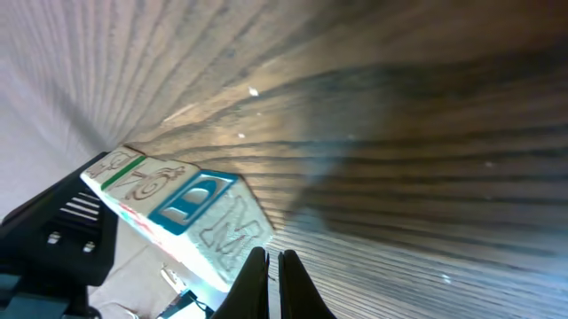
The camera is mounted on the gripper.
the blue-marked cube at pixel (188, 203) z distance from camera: 4 inches.
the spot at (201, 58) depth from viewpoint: 3 inches.
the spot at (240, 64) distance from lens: 3 inches.
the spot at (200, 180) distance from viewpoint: 5 inches.
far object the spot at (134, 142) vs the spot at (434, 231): The spot at (134, 142).
